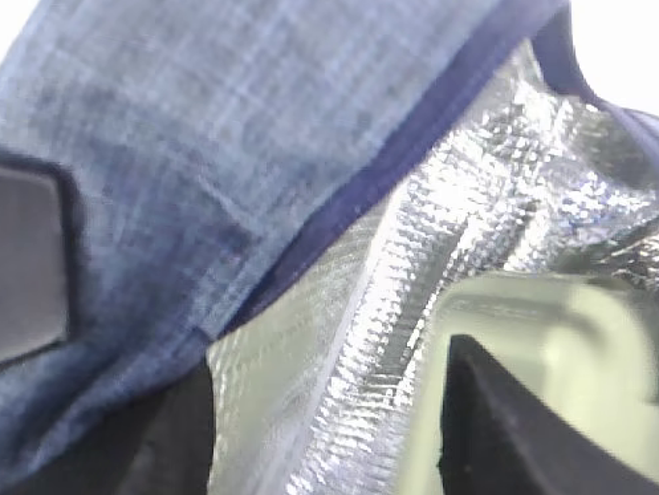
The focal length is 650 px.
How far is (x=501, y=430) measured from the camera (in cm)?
8.6

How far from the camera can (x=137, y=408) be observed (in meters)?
0.091

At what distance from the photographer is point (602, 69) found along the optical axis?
313 mm

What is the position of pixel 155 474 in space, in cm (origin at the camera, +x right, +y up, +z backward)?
(-2.3, -2.9, -8.5)

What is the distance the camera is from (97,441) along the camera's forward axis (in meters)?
0.082

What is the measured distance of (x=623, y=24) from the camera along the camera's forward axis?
314 millimetres

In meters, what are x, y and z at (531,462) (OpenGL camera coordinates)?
(0.024, -0.026, -0.078)

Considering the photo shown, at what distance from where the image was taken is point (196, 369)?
4.17 inches

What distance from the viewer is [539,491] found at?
0.239ft

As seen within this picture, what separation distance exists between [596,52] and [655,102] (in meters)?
0.044

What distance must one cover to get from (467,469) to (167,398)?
4.7cm

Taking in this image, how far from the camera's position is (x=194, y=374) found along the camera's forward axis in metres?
0.104

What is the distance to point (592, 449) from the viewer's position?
0.082 m

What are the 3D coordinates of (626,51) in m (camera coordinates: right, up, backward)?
(0.140, 0.093, -0.309)
